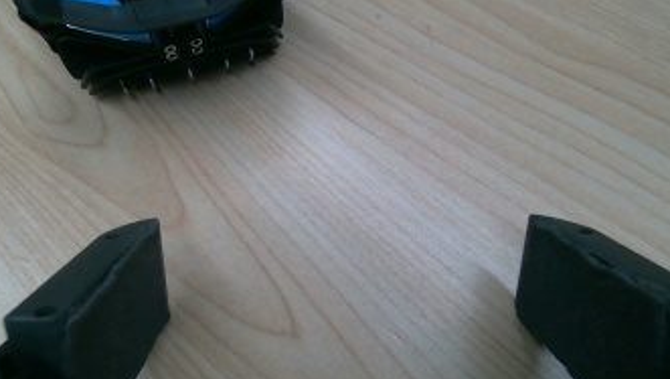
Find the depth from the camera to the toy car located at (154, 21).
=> Depth: 10.9 centimeters.
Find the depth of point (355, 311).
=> Depth: 10.0 centimeters.
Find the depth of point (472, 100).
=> Depth: 13.7 centimeters.
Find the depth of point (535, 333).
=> Depth: 9.5 centimeters.
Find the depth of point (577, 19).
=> Depth: 15.9 centimeters.
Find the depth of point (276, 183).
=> Depth: 11.7 centimeters.
